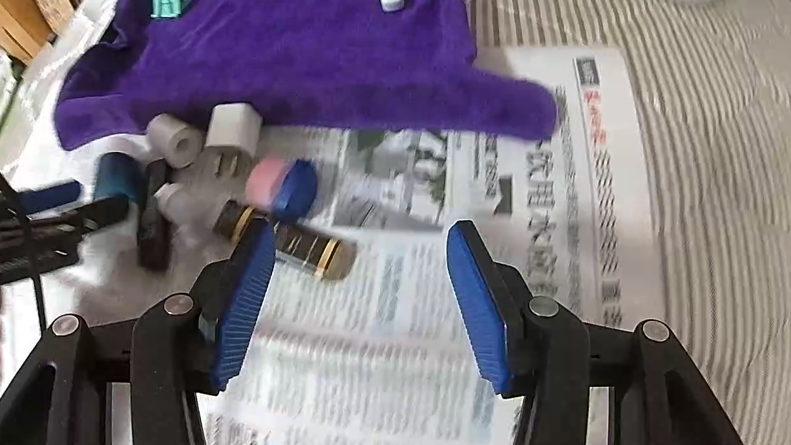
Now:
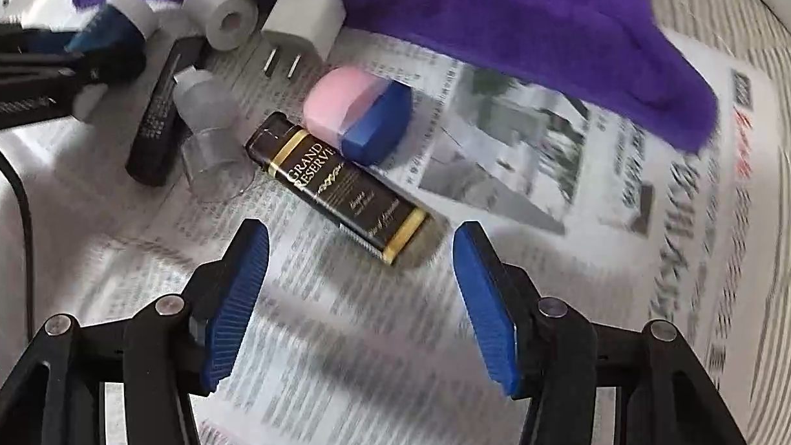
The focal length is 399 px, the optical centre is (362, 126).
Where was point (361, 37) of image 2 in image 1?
[276, 131]
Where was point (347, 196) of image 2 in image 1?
[285, 243]
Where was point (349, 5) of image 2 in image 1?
[261, 112]
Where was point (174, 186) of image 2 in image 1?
[175, 267]
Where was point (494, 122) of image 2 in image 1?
[376, 167]
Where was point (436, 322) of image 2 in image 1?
[362, 311]
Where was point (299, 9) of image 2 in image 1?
[227, 126]
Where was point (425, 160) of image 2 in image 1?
[333, 206]
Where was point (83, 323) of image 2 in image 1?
hidden
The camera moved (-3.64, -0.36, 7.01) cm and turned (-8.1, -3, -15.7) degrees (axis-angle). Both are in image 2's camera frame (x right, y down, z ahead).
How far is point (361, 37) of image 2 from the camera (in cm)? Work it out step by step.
Same point in image 1: (276, 131)
Lens distortion: small
With the camera's turn undone = (276, 131) rotated by (8.1, 3, 15.7) degrees = (306, 54)
Parallax in x = 306 - 361 = -55 px
Pixels from centre = 306 - 362 = -56 px
Depth = (focal length * move right - pixels from centre * move ahead) / parallax = (399 * (-3.64) - (-56) * 7.01) / (-55) = (-1452.36 - (-392.56)) / (-55) = -1059.8 / (-55) = 19.3 cm
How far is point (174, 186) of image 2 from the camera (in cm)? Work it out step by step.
Same point in image 1: (175, 267)
Lens distortion: too large to triangulate
Estimated depth: about 16.0 cm
